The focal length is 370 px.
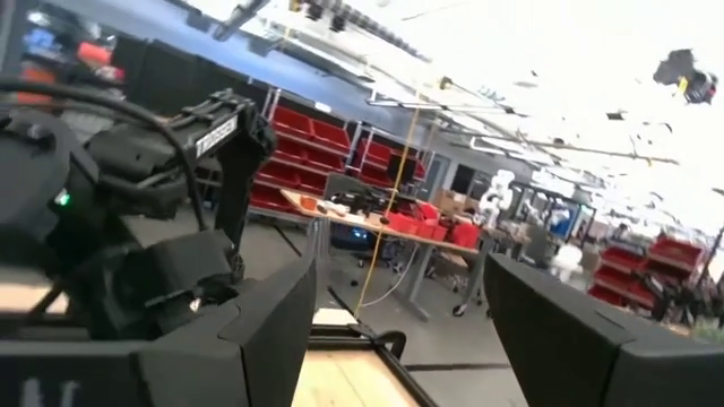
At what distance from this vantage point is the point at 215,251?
0.24 metres

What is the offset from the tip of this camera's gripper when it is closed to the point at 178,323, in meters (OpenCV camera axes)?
(-0.135, 0.062, 0.135)

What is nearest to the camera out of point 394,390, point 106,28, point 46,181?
point 46,181

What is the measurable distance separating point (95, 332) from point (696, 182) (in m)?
5.24

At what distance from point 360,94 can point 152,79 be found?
2475mm

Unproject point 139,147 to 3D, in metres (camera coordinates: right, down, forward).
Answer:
(-0.175, -0.045, 0.285)

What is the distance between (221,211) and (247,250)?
9.718 feet

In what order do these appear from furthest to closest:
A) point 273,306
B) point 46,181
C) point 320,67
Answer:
point 320,67, point 46,181, point 273,306

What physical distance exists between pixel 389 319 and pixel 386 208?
89.8 cm

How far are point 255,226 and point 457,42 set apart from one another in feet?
10.16

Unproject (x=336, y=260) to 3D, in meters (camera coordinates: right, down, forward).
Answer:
(-0.257, 0.546, 3.555)

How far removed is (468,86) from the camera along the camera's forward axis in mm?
4751

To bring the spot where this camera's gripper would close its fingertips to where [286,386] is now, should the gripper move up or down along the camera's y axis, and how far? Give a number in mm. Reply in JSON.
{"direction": "down", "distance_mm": 21}

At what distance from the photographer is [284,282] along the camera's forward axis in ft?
0.27

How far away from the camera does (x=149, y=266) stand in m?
0.23

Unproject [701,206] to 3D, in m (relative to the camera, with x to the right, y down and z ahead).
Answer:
(3.568, 0.021, 3.812)

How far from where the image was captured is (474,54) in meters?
4.24

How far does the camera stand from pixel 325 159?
4.12m

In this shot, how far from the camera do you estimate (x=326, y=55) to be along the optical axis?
4637 mm

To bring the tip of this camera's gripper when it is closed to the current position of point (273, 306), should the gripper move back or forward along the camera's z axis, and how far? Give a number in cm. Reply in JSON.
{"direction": "back", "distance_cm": 3.8}

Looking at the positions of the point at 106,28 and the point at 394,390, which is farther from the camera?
the point at 106,28

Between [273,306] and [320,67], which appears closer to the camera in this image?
[273,306]

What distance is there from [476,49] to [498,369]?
334.1cm

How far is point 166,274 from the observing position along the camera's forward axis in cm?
22.5

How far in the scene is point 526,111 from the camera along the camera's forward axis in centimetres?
461.9

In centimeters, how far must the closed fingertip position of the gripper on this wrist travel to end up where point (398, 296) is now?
341.7

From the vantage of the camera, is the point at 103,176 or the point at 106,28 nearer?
the point at 103,176
